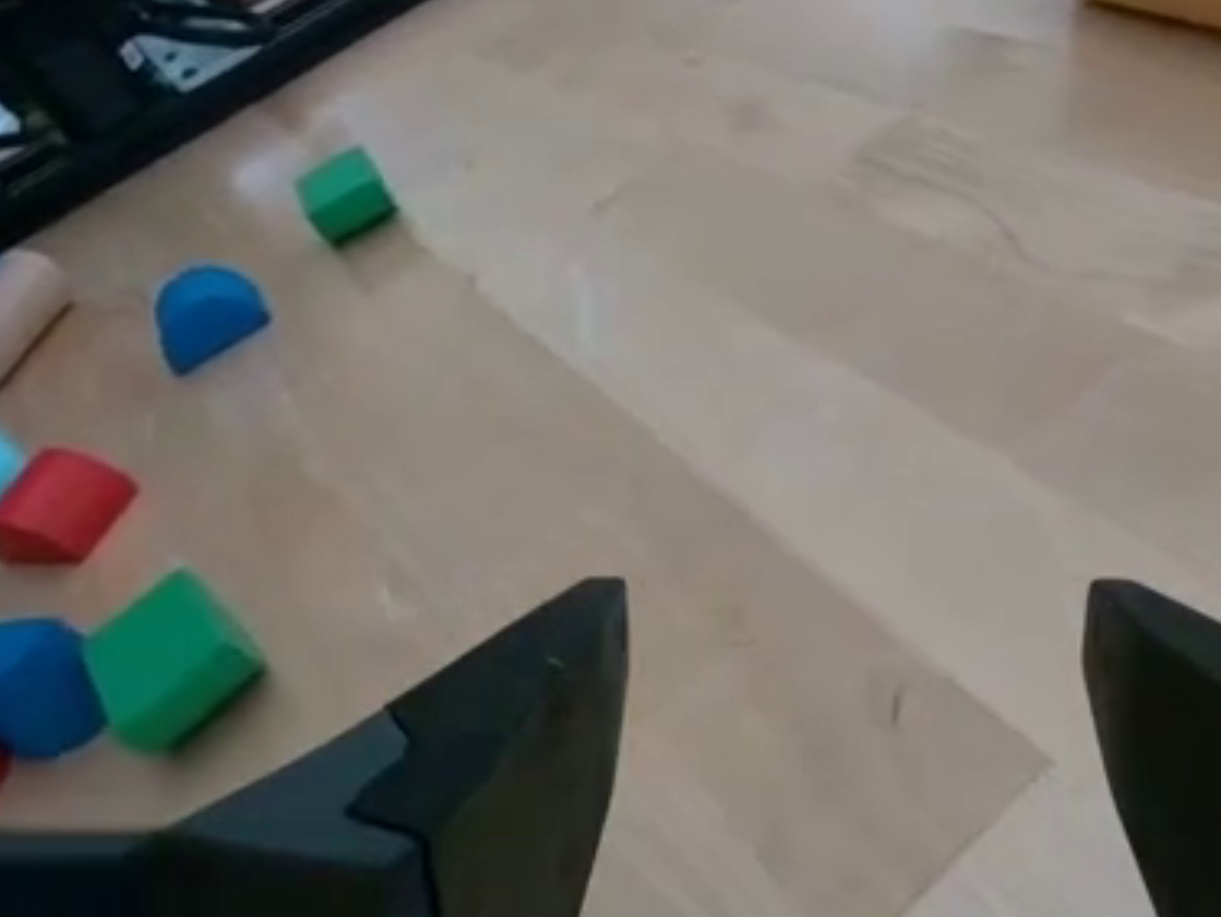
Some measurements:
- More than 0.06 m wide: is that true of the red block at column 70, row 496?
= No.
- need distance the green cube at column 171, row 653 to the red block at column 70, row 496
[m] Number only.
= 0.111
